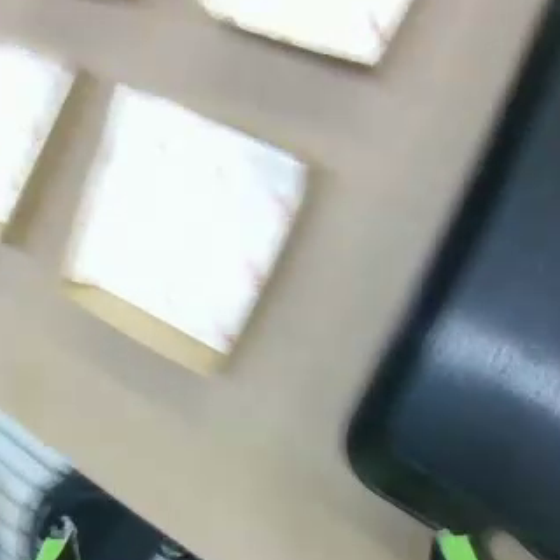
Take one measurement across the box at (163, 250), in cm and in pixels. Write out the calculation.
Actual size ~ 14.8 cm
Edge pixels: (127, 333), (218, 125)
Size in the image = sqrt((218 - 127)**2 + (333 - 125)**2) = 227 px
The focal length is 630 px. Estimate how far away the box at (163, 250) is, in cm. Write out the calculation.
Distance = focal length * actual size / size in the image = 630 * 14.8 / 227 = 41.1 cm
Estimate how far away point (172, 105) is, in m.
0.41
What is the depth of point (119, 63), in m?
0.42
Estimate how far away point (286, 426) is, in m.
0.39
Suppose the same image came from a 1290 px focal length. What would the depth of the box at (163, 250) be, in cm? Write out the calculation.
Distance = focal length * actual size / size in the image = 1290 * 14.8 / 227 = 84.1 cm
